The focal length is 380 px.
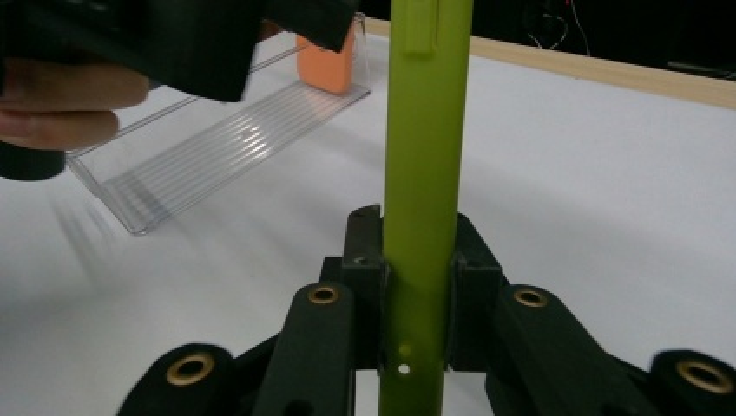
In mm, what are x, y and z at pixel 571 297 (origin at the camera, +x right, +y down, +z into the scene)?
(104, 46, 191)

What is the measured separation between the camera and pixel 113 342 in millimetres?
212

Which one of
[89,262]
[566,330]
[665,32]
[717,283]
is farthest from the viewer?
[665,32]

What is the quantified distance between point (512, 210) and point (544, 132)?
3.69 inches

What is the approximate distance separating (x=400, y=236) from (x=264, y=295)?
167 mm

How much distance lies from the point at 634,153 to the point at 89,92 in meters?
0.313

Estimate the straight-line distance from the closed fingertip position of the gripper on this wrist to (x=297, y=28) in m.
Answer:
0.102

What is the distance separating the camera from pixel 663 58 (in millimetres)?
1175

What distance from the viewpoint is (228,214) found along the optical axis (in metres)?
0.277

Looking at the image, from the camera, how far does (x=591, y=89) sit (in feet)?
1.079

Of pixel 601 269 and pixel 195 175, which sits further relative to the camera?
pixel 195 175

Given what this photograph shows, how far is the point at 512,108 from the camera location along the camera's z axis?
32.5 centimetres

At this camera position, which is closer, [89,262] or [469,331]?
[469,331]

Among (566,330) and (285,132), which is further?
(285,132)

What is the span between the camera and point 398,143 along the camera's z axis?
7.1 cm

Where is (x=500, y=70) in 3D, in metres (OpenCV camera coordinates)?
(0.134, -0.139, 0.378)

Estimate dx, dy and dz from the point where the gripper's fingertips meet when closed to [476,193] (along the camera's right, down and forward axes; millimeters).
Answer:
(65, -16, 144)

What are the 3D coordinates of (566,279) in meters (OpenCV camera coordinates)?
(0.105, 0.038, 0.199)

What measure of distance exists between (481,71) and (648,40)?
47.51 inches

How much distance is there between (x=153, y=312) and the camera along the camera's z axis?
222 millimetres

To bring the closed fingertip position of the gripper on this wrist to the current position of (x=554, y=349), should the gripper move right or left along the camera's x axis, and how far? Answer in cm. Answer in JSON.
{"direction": "right", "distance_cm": 1.9}

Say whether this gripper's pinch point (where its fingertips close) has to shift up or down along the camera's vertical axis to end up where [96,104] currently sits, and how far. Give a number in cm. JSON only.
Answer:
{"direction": "up", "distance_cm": 4.5}

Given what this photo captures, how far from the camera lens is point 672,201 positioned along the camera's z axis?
0.226 metres

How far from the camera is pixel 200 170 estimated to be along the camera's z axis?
0.322 metres

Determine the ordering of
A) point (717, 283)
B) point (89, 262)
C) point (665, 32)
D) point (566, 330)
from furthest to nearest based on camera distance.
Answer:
1. point (665, 32)
2. point (89, 262)
3. point (717, 283)
4. point (566, 330)

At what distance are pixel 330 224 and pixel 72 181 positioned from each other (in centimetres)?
26.1
